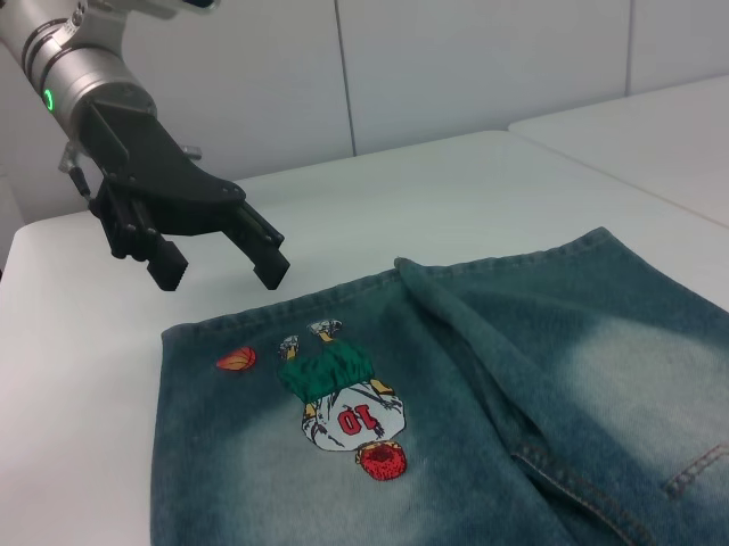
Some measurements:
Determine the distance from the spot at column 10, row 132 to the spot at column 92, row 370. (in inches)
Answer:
~14.9 in
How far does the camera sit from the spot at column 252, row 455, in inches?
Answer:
~15.0 in
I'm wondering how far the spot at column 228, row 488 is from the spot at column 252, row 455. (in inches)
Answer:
~1.0 in
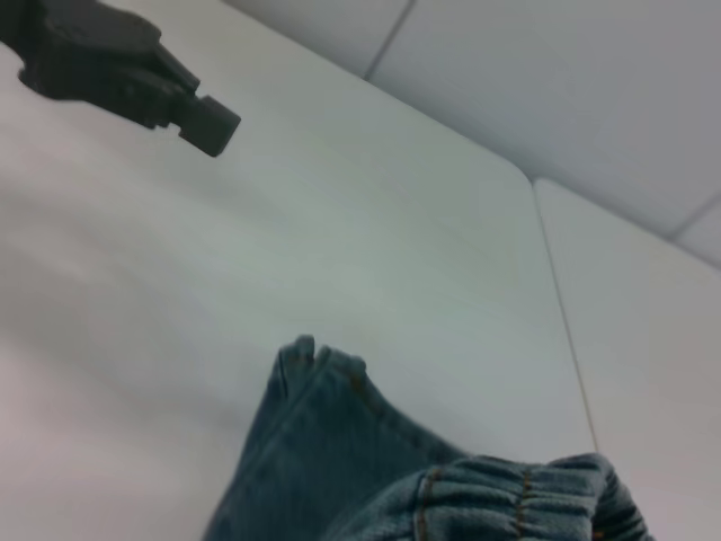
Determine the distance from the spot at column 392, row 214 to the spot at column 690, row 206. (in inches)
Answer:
~14.1 in
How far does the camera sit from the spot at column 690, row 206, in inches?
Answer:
~27.5 in
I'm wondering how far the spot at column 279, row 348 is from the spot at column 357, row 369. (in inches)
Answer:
~1.7 in
